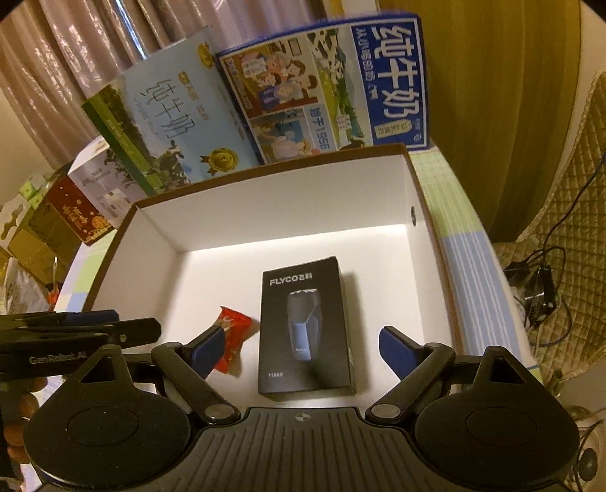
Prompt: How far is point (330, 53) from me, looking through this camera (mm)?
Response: About 300 mm.

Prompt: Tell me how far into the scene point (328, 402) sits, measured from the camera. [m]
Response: About 0.240 m.

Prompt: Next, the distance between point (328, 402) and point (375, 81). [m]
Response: About 0.400 m.

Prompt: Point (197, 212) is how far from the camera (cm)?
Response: About 33.9 cm.

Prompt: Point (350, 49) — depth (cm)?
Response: About 29.1 cm.

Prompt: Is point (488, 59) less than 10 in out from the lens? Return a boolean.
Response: False

